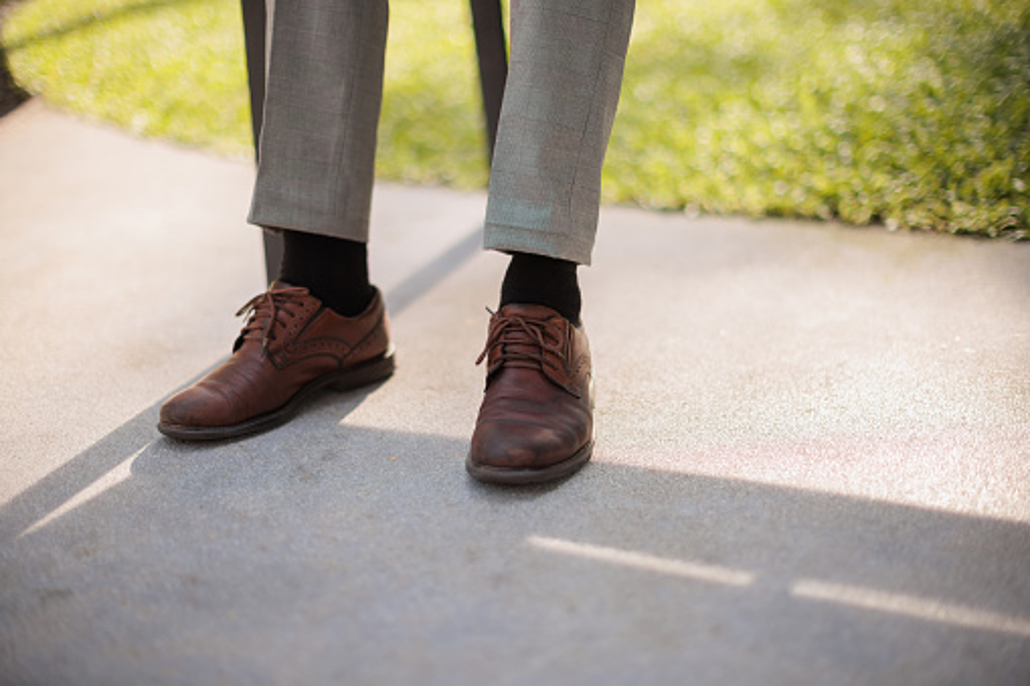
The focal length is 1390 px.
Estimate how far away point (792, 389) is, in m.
1.287
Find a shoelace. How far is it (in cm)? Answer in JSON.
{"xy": [519, 343], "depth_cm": 119.4}
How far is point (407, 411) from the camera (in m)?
1.293
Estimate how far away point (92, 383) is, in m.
1.375
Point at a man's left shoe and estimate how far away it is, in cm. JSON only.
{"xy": [533, 399], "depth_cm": 117.0}
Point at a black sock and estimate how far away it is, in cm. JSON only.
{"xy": [328, 270], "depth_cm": 131.1}
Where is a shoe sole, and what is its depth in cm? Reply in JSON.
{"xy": [290, 407], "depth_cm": 127.2}
